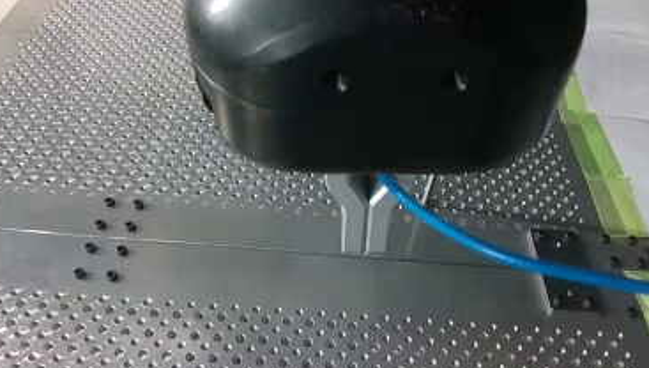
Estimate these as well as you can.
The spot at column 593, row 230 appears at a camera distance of 58 centimeters.
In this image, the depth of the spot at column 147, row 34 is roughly 79 centimeters.
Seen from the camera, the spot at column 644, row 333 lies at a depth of 50 centimeters.
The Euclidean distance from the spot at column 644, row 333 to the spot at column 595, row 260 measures 9 centimeters.
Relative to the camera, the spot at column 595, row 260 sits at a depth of 55 centimeters.
